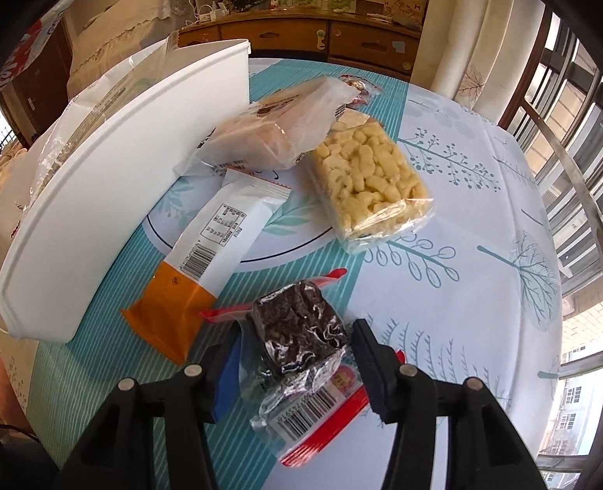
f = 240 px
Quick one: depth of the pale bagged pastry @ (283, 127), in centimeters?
Approx. 11.8 cm.
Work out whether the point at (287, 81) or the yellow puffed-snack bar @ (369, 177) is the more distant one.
The point at (287, 81).
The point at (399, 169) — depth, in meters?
Approx. 0.137 m.
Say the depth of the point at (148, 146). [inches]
Approx. 5.2 in.
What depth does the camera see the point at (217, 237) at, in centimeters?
Approx. 13.1 cm.
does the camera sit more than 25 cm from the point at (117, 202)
No.
